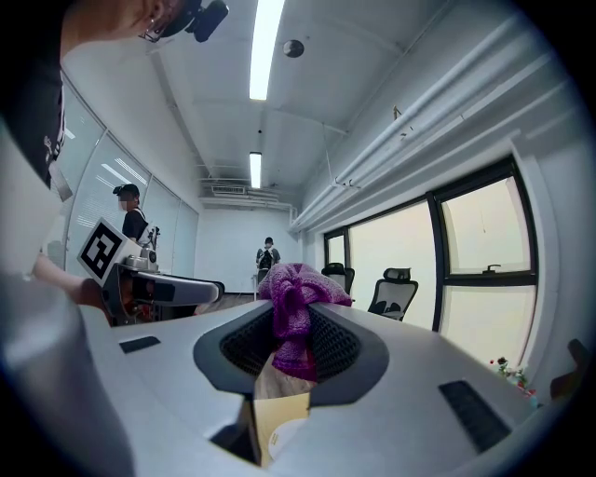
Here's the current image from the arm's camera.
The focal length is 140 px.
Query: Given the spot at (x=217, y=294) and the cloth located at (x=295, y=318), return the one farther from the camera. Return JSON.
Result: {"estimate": "spot at (x=217, y=294)"}
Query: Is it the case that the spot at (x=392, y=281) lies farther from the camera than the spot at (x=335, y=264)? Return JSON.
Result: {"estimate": false}
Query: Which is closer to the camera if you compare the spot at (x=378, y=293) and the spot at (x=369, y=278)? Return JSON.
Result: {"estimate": "spot at (x=378, y=293)"}
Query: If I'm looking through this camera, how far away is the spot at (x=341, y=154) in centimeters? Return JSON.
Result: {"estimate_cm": 215}
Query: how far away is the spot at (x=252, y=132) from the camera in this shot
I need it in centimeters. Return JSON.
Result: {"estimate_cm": 222}
